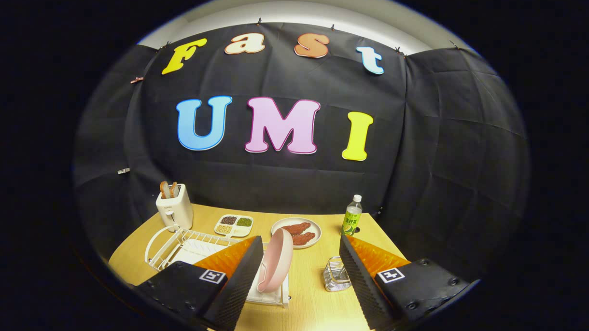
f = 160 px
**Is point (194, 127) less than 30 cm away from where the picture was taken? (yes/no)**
No.

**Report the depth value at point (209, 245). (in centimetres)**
In this image, the depth of point (209, 245) is roughly 42.0 cm.

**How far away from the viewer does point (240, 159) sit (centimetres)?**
From where the picture was taken, point (240, 159) is about 72.6 cm away.

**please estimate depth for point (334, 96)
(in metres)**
The distance between the lens and point (334, 96) is 0.731 m.

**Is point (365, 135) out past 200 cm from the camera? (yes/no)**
No.

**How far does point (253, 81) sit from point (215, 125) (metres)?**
Measured in 3D, the distance from point (215, 125) to point (253, 81) is 0.300 m.

